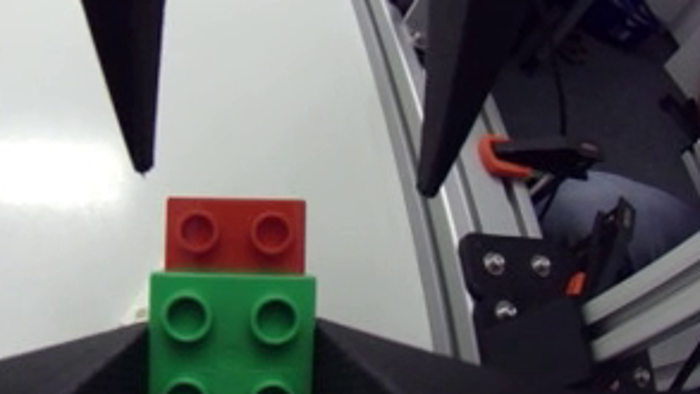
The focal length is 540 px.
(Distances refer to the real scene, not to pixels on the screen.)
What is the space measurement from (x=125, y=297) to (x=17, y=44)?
0.186 m

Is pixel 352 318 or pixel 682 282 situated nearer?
pixel 682 282

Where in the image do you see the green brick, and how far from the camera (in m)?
[230, 354], 0.100 m

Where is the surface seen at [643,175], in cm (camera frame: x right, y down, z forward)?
(118.8, -7.7, 194.3)

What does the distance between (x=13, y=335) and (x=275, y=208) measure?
0.574ft

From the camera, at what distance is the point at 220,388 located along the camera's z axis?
0.099 metres

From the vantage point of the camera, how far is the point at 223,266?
121 mm

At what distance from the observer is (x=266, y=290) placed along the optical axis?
104 mm

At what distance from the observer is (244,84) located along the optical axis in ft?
1.159

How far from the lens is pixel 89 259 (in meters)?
0.249

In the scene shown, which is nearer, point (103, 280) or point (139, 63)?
point (139, 63)

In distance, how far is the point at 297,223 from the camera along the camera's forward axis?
0.408 ft

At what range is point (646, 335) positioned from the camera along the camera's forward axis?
8.19 inches

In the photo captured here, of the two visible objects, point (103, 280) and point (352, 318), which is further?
point (352, 318)

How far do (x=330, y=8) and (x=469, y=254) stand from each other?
252 mm

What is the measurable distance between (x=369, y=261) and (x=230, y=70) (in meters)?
0.157

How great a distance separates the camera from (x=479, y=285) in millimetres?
290

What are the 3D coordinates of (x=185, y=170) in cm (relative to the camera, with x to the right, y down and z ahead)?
(-9.4, -1.5, 30.0)
